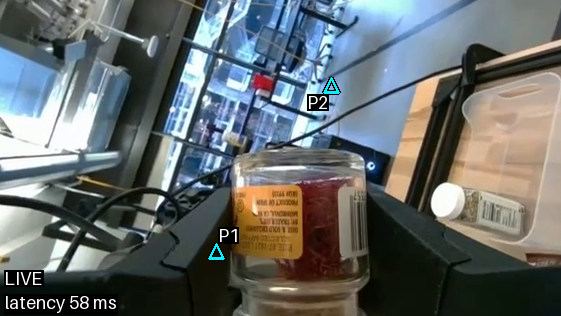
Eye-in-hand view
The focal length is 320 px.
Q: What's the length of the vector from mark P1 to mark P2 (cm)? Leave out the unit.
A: 352.4
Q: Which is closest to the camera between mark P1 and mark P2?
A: mark P1
